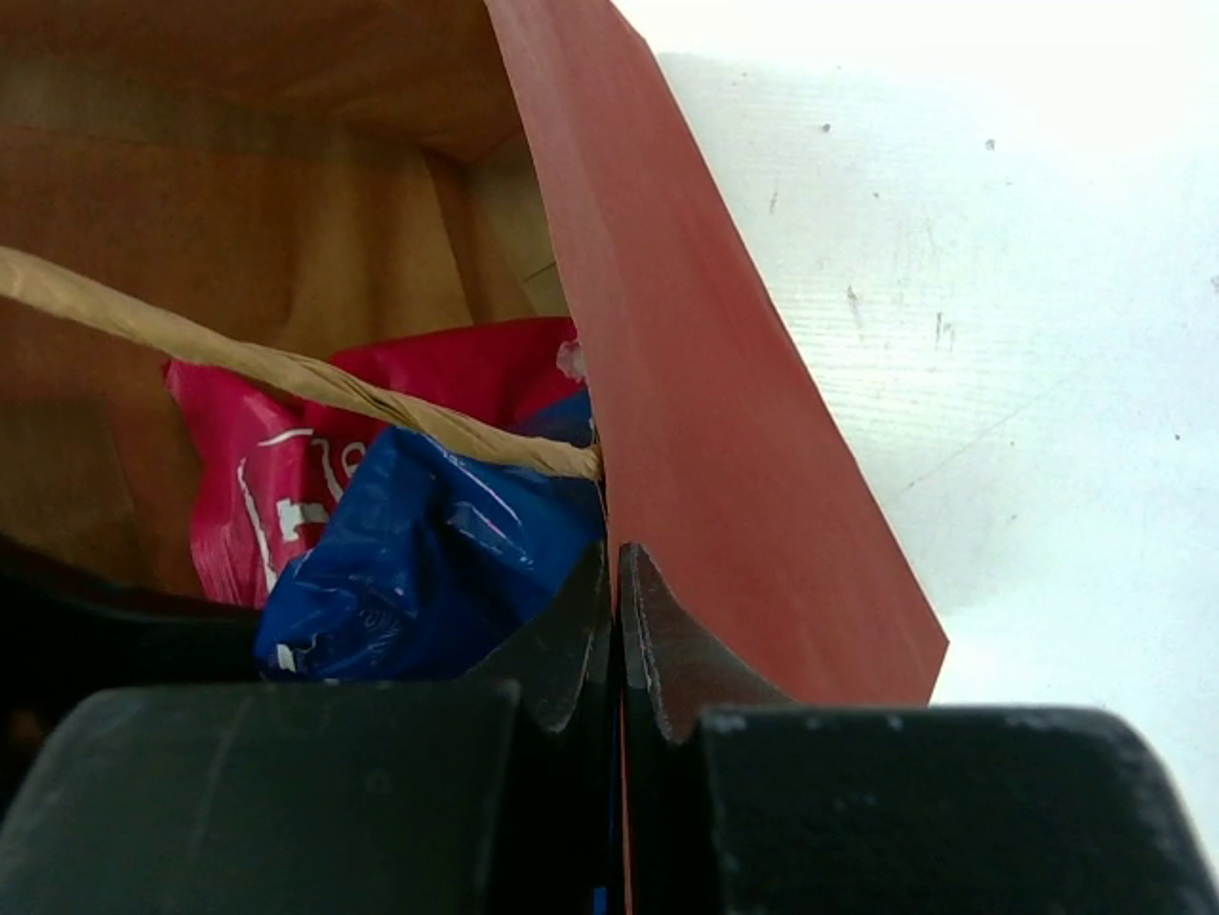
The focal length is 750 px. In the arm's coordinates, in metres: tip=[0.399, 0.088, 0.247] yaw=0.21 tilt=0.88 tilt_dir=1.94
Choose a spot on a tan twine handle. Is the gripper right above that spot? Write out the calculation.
Tan twine handle: at (61, 300)
Where the gripper would land: (710, 501)
Offset right in the picture ≈ -0.116 m
Offset up in the picture ≈ 0.053 m
Picture right, in the arm's axes = (cos(yaw), sin(yaw)) = (cos(0.21), sin(0.21)) = (0.978, 0.208)
Picture up, in the arm's axes = (-sin(yaw), cos(yaw)) = (-0.208, 0.978)
Move = offset right × picture right + offset up × picture up = -0.116 × (0.978, 0.208) + 0.053 × (-0.208, 0.978) = (-0.124, 0.028) m
Target = tip + move = (0.399, 0.088) + (-0.124, 0.028) = (0.275, 0.116) m
Distance to move = √((-0.124)² + 0.028²) = 0.127 m
Lined up (within 0.02 m)? 0.127 ≥ 0.02, so no
